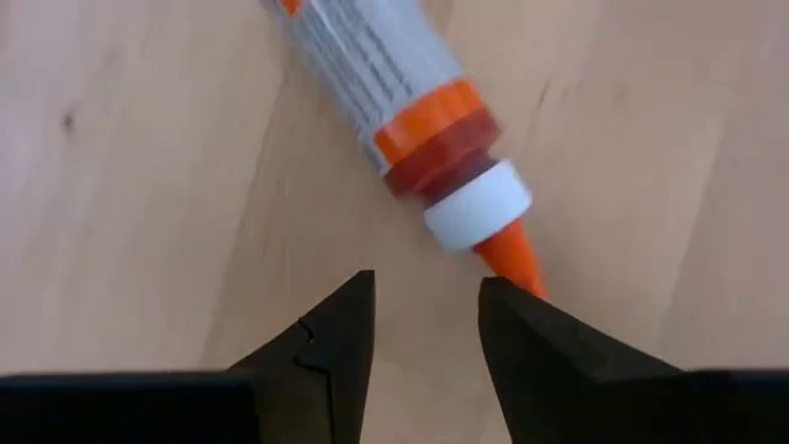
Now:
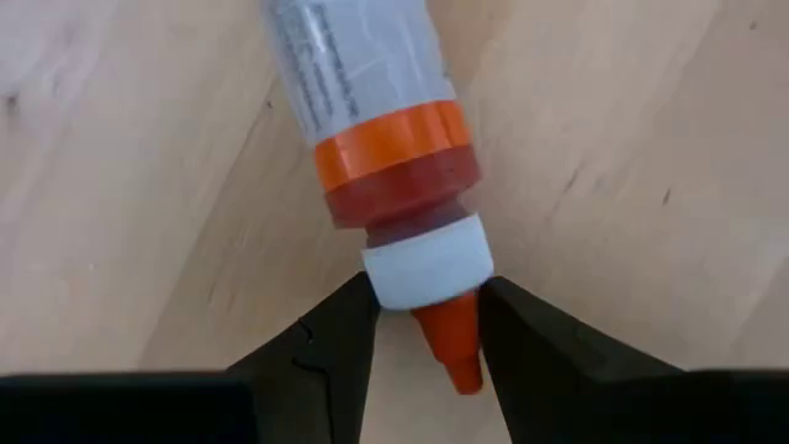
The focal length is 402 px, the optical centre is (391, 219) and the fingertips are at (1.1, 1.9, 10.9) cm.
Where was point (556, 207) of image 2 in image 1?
[535, 121]
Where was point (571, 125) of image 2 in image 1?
[531, 54]
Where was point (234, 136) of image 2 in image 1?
[260, 122]
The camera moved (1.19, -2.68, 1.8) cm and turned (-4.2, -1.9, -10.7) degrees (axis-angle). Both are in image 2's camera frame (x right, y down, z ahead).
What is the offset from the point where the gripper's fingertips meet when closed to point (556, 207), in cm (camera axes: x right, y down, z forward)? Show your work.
Match in image 1: (535, 121)
Lens distortion: small
With the camera's turn undone = (535, 121) rotated by (4.2, 1.9, 10.7) degrees = (572, 119)
Parallax in y = 119 − 207 = -88 px
Pixels from centre = 119 − 219 = -100 px
Depth = (focal length × move down − pixels from centre × move ahead) / parallax = (402 × (-2.68) − (-100) × 1.8) / (-88) = (-1077.36 − (-180)) / (-88) = -897.36 / (-88) = 10.2 cm
Right of the camera = (x − centre x) × depth / focal length = (556 − 391) × 10.2 / 402 = 4.2 cm
Down from the camera = (y − centre y) × depth / focal length = (207 − 219) × 10.2 / 402 = -0.3 cm
Offset = (right, down, depth) − fingertips = (4.2, -0.3, 10.2) − (1.1, 1.9, 10.9) = (3.1, -2.2, -0.7) cm
Between the fingers? no
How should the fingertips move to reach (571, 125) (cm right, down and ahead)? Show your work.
Match in image 1: (531, 54)
Lens distortion: small
With the camera's turn undone = (531, 54) rotated by (4.2, 1.9, 10.7) degrees = (583, 48)
Parallax in y = 48 − 125 = -77 px
Pixels from centre = 48 − 219 = -171 px
Depth = (focal length × move down − pixels from centre × move ahead) / parallax = (402 × (-2.68) − (-171) × 1.8) / (-77) = (-1077.36 − (-307.8)) / (-77) = -769.56 / (-77) = 10.0 cm
Right of the camera = (x − centre x) × depth / focal length = (571 − 391) × 10.0 / 402 = 4.5 cm
Down from the camera = (y − centre y) × depth / focal length = (125 − 219) × 10.0 / 402 = -2.3 cm
Offset = (right, down, depth) − fingertips = (4.5, -2.3, 10.0) − (1.1, 1.9, 10.9) = (3.4, -4.2, -0.9) cm
Between the fingers? no
